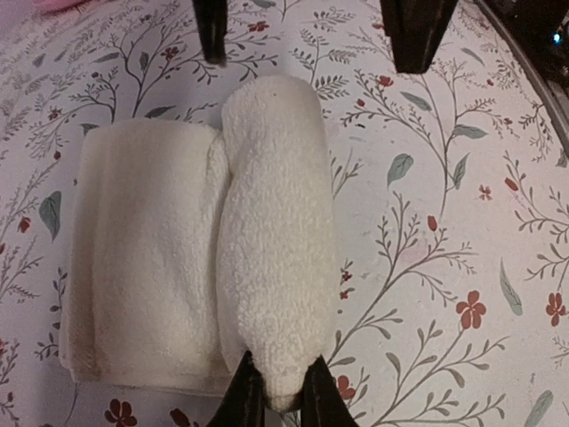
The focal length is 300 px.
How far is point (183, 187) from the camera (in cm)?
12.9
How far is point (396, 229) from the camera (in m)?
0.14
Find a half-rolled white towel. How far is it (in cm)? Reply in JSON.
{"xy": [277, 264], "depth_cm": 9.0}
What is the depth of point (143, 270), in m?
0.12
